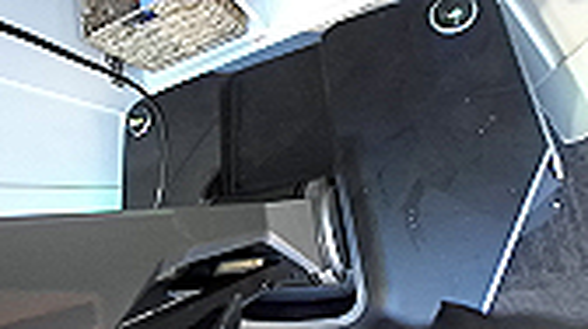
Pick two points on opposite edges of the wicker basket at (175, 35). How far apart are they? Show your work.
True size ~ 32.2 cm
Endpoints: (85, 35), (236, 35)
Apparent size = 236 - 85 = 151 px
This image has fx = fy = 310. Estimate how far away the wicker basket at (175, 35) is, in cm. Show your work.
Depth = focal length * true size / apparent size = 310 * 32.2 / 151 = 66.1 cm
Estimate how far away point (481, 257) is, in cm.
33.5
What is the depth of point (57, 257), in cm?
10.6
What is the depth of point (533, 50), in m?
0.451
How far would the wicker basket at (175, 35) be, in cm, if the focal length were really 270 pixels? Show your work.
Depth = focal length * true size / apparent size = 270 * 32.2 / 151 = 57.6 cm
